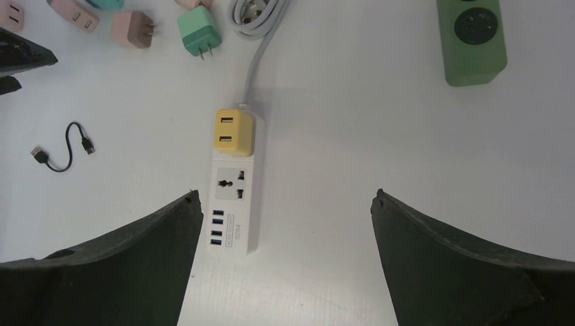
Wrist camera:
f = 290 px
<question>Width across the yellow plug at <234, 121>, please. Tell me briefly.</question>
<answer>Something like 3.9 centimetres.</answer>
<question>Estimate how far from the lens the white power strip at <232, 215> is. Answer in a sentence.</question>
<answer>The white power strip at <232, 215> sits about 31.0 centimetres away.</answer>
